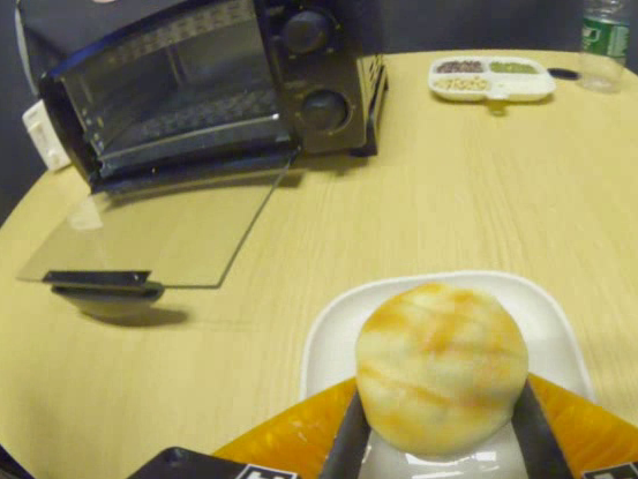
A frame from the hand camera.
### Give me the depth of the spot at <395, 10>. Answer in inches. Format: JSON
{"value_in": 24.0}

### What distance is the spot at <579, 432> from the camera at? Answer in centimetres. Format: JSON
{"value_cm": 7.5}

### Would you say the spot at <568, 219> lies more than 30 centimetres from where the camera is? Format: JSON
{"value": false}

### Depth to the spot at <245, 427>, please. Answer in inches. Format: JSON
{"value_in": 6.7}

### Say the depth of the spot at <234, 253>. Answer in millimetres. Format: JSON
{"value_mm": 262}

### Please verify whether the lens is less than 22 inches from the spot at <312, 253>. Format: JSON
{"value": true}

